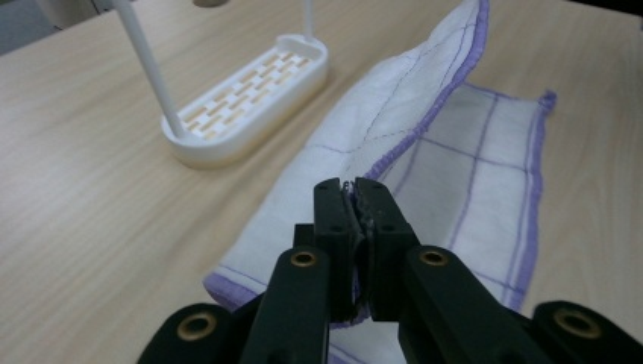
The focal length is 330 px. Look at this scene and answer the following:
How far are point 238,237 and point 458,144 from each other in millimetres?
180

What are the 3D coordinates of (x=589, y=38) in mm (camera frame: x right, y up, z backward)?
(293, 157, -358)

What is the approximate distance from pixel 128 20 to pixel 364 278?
6.62 inches

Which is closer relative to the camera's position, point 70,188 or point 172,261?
point 172,261

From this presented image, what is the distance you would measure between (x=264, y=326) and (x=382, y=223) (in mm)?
38

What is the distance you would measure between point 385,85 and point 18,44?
2047 mm

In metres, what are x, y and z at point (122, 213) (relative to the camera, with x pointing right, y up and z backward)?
(-0.134, -0.021, -0.220)

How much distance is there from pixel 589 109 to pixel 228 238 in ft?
1.043

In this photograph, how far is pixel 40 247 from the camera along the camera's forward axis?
0.669ft

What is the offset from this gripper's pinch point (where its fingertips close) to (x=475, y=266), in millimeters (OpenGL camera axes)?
(82, -42, -81)

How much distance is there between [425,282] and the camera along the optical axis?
6.3 centimetres

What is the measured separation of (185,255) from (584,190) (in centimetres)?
27.3

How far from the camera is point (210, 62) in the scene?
0.332 metres

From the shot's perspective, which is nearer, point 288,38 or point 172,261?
point 172,261

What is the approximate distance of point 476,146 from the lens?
0.257 metres

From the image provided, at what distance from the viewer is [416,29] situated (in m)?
0.373

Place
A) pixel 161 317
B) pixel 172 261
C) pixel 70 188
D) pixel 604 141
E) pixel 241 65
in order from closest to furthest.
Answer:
pixel 161 317 → pixel 172 261 → pixel 70 188 → pixel 604 141 → pixel 241 65

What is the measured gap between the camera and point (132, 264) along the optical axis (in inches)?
7.76

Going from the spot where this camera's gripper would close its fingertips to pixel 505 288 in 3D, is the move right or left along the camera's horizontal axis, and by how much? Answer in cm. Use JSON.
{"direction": "right", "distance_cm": 9.5}

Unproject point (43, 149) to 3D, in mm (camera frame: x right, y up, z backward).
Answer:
(-220, 26, -257)

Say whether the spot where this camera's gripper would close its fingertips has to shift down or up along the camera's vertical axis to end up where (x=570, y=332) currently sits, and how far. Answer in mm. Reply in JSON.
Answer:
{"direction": "down", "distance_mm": 17}

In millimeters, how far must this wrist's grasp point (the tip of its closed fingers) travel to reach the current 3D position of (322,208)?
26

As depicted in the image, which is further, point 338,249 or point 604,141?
point 604,141

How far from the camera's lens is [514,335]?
50 mm

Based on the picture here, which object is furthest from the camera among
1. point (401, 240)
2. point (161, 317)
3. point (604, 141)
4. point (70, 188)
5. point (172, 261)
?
point (604, 141)

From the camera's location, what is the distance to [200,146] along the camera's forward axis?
0.737ft

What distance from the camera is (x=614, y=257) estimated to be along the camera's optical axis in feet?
0.654
